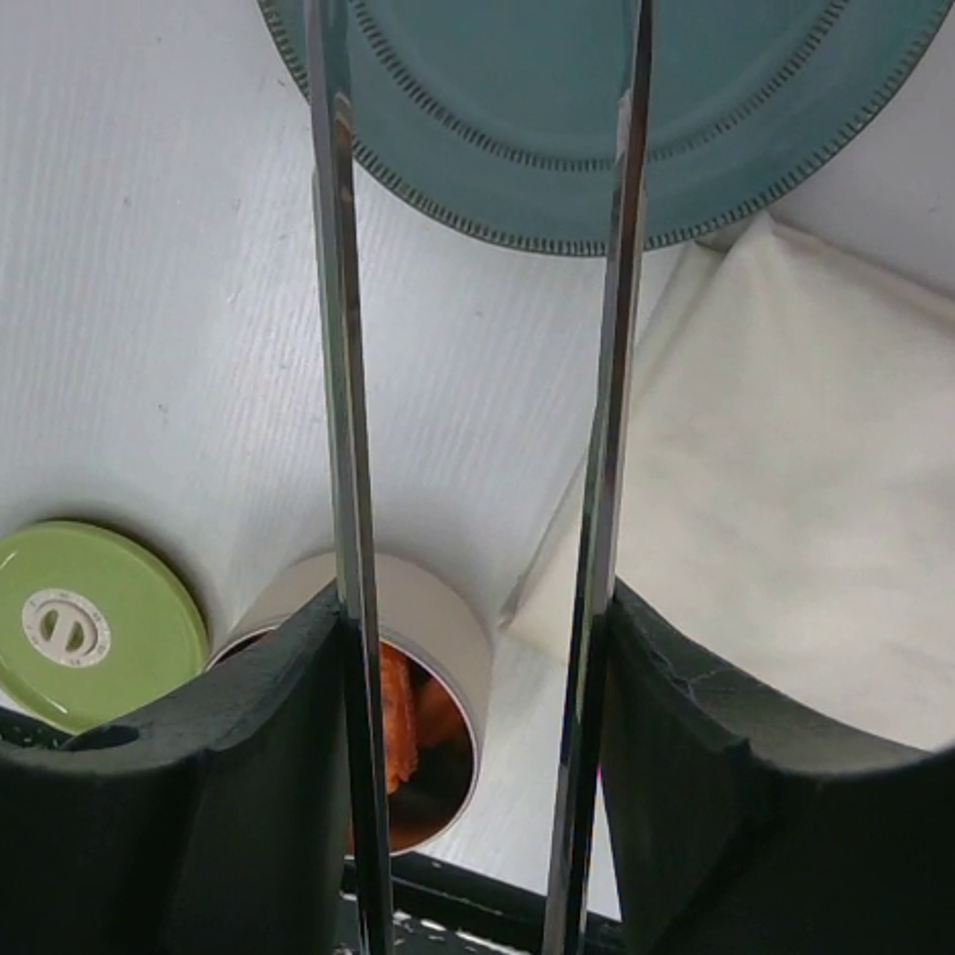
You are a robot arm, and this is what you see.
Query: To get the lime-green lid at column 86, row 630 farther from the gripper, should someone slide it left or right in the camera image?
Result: left
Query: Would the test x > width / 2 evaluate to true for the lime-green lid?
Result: no
